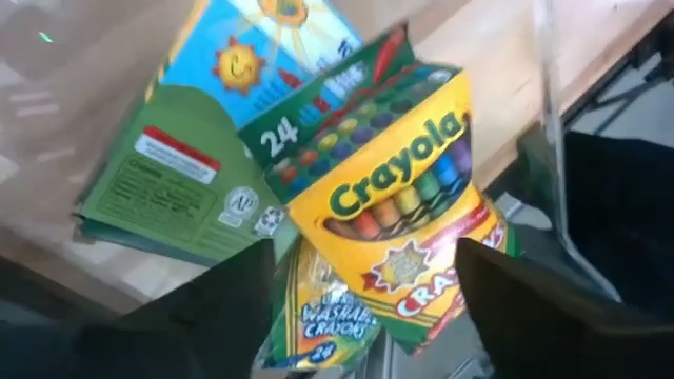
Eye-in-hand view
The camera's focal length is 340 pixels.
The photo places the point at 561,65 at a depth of 236 millimetres.
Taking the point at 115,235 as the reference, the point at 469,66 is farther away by 60 millimetres.
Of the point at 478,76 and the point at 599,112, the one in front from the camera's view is the point at 478,76.
